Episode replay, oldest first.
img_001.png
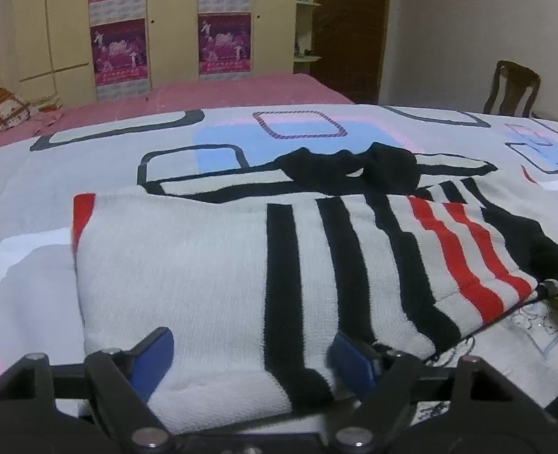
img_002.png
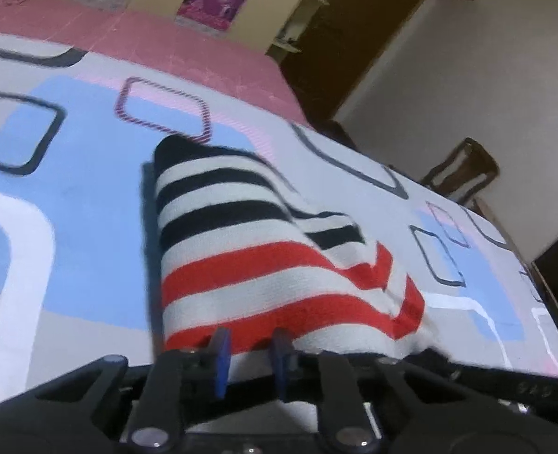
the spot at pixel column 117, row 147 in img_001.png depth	349 mm.
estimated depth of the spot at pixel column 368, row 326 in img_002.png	145 mm.
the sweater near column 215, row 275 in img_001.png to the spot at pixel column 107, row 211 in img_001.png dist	85 mm.
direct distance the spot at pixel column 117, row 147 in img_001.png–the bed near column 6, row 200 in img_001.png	138 mm.
